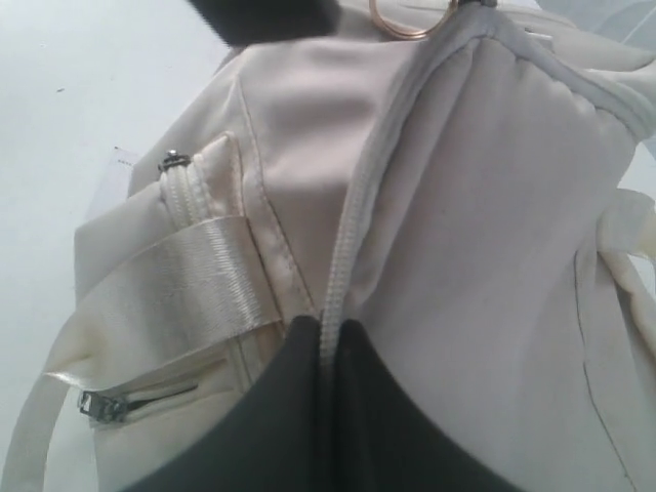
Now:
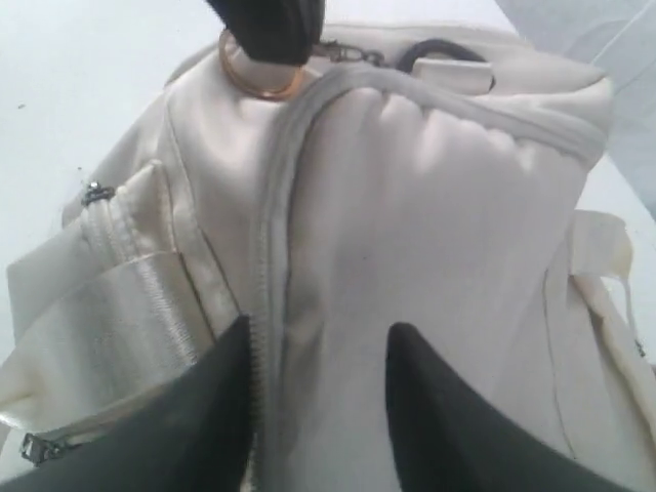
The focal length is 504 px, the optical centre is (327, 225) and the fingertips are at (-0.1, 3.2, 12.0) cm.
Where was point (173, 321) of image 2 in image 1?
[240, 279]
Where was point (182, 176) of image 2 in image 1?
[252, 147]
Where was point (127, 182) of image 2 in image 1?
[202, 151]
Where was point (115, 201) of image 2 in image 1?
[191, 167]
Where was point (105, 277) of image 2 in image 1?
[179, 235]
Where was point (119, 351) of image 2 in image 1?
[188, 305]
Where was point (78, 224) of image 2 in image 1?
[156, 188]
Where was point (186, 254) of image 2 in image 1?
[251, 219]
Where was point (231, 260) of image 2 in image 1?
[293, 226]
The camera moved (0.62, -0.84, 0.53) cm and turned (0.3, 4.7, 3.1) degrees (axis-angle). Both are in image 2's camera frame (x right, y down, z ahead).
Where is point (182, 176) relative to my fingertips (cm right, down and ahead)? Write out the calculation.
In image 1: (252, 147)
Lens distortion: small
Corrected for the turn = (252, 147) rotated by (-0.3, -4.7, -3.1) degrees = (205, 154)
Shift in x = 205 - 182 = 23 px
Pixels from centre = 205 - 327 = -122 px
Depth = (focal length * move right - pixels from centre * move ahead) / shift = (504 * 0.62 - (-122) * 0.53) / 23 = (312.48 - (-64.66)) / 23 = 377.14 / 23 = 16.4 cm
Right of the camera = (x - centre x) * depth / focal length = (182 - 327) * 16.4 / 504 = -4.7 cm
Down from the camera = (y - centre y) * depth / focal length = (176 - 225) * 16.4 / 504 = -1.6 cm
From the fingertips = (right, down, depth) - fingertips = (-4.7, -1.6, 16.4) - (-0.1, 3.2, 12.0) = (-4.6, -4.8, 4.4) cm
Between the fingers? no
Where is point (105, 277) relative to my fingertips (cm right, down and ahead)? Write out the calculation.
In image 1: (179, 235)
Lens distortion: small
Corrected for the turn = (179, 235) rotated by (-0.3, -4.7, -3.1) degrees = (134, 247)
Shift in y = 247 - 277 = -30 px
Pixels from centre = 247 - 225 = 22 px
Depth = (focal length * move down - pixels from centre * move ahead) / shift = (504 * (-0.84) - 22 * 0.53) / (-30) = (-423.36 - 11.66) / (-30) = -435.02 / (-30) = 14.5 cm
Right of the camera = (x - centre x) * depth / focal length = (105 - 327) * 14.5 / 504 = -6.4 cm
Down from the camera = (y - centre y) * depth / focal length = (277 - 225) * 14.5 / 504 = 1.5 cm
From the fingertips = (right, down, depth) - fingertips = (-6.4, 1.5, 14.5) - (-0.1, 3.2, 12.0) = (-6.3, -1.7, 2.5) cm
Between the fingers? no
